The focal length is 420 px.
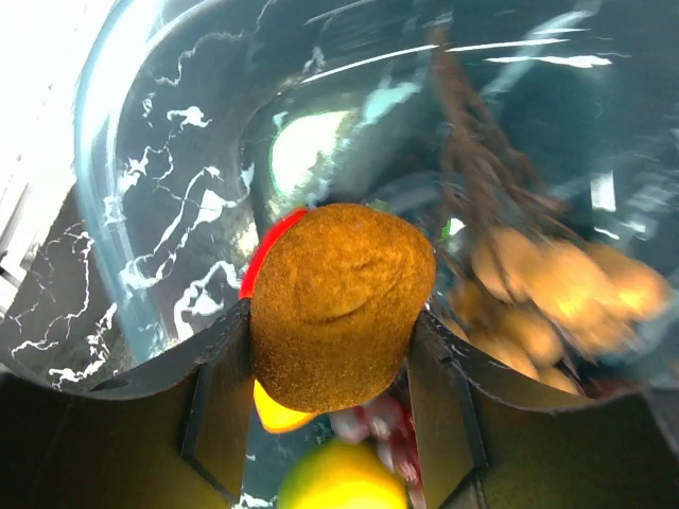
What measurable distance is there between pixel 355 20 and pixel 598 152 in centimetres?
12.2

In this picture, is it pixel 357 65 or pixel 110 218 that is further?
pixel 110 218

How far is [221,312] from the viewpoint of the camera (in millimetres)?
250

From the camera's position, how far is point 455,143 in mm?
190

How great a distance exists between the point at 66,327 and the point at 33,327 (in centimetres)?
2.8

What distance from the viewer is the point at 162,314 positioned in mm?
259

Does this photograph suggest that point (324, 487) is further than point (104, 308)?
No

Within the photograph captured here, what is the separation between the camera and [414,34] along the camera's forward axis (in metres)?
0.18

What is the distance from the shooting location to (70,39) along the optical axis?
22.7 cm

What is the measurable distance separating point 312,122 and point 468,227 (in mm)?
90

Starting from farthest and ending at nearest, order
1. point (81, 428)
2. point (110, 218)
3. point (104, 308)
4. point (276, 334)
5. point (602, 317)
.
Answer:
point (104, 308)
point (110, 218)
point (602, 317)
point (276, 334)
point (81, 428)

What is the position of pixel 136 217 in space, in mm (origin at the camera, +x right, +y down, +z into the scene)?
(-119, -24, 240)

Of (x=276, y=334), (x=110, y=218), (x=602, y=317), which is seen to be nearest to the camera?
(x=276, y=334)

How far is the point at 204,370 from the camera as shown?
0.09 meters

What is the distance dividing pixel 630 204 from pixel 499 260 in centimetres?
8.8

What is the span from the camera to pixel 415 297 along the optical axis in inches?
4.80

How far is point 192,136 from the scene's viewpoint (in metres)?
0.22

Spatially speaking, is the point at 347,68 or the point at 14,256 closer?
the point at 347,68

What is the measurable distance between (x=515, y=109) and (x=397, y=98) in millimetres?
53

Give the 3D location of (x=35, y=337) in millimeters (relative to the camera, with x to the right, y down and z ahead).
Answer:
(-215, 56, 288)

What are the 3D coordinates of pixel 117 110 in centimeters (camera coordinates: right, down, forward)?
(-11.9, -7.9, 21.8)

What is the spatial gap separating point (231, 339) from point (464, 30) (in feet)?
0.52

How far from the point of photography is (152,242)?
0.24 metres
